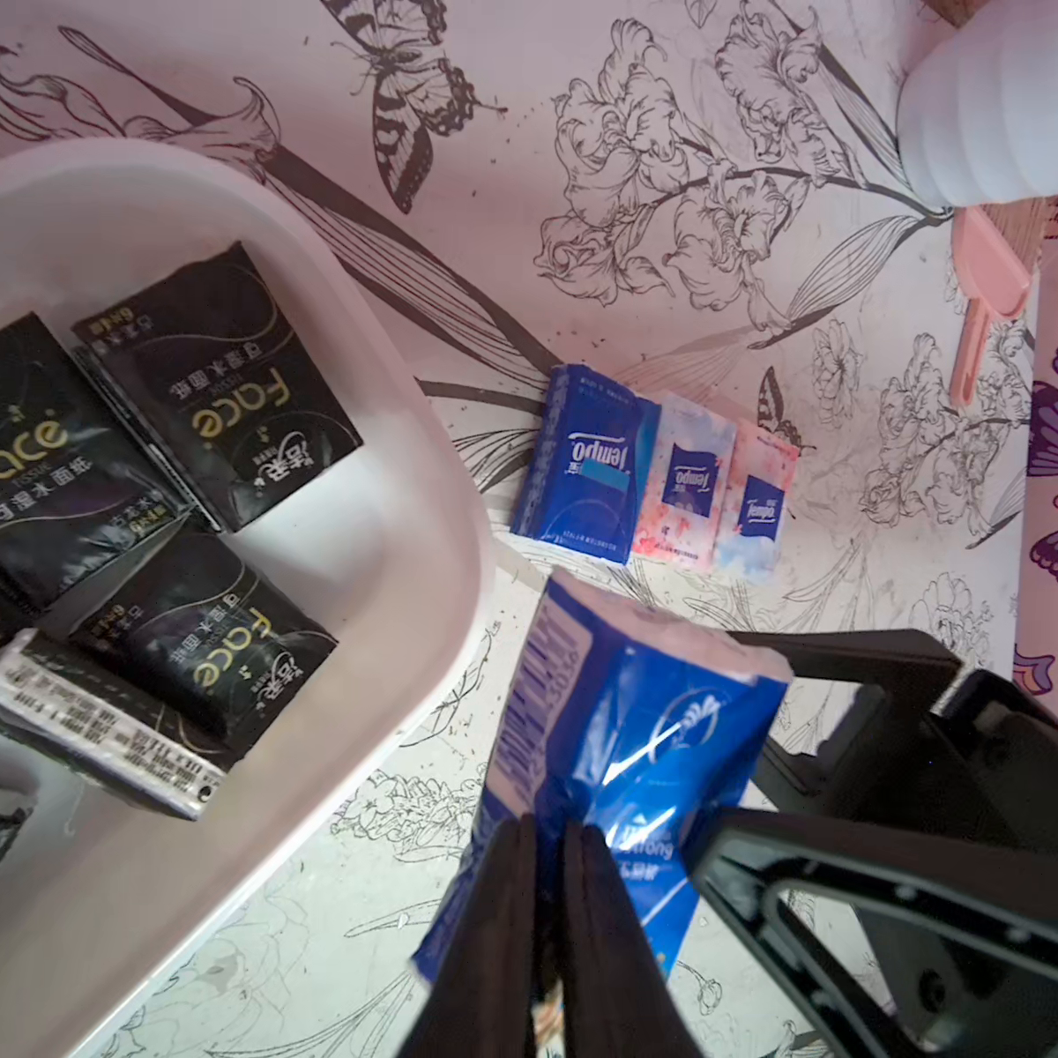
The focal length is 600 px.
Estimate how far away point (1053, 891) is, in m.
0.094
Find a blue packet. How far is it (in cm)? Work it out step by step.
Location: (583, 490)
Edge pixels: (568, 547), (613, 380)
Span in pixels = √((613 - 568)² + (547 - 380)²) = 173 px
Real span ≈ 6.9 cm
Depth = focal length × real span / span in pixels = 600 × 6.9 / 173 = 23.9 cm
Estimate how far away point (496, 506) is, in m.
0.263
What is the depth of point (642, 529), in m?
0.269
